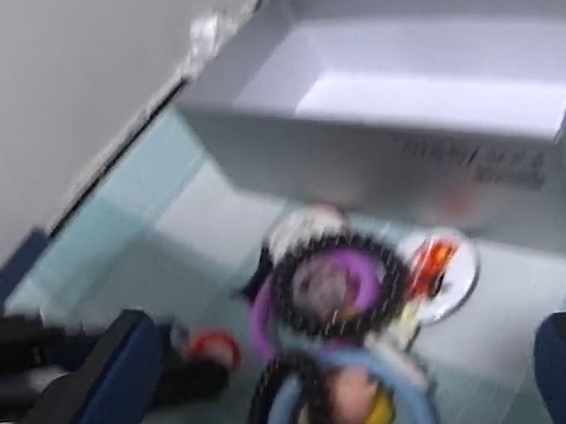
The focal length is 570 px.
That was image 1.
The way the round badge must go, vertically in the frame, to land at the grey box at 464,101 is up.
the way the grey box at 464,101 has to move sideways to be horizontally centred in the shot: left.
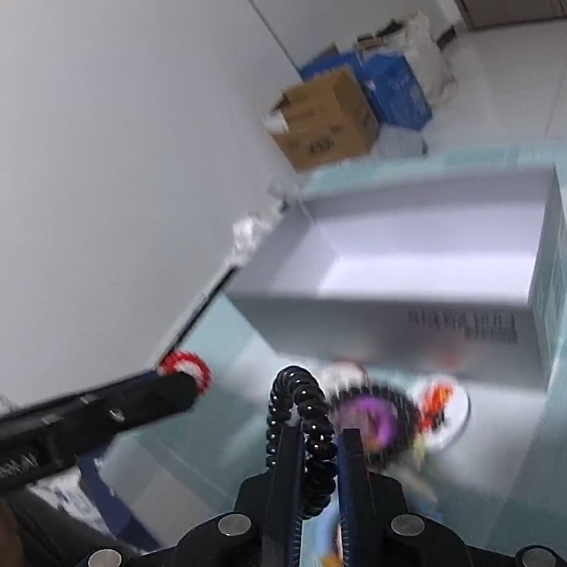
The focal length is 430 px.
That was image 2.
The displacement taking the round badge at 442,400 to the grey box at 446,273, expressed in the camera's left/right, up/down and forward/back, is 2.1 centimetres right, 6.9 centimetres up and 6.2 centimetres forward.
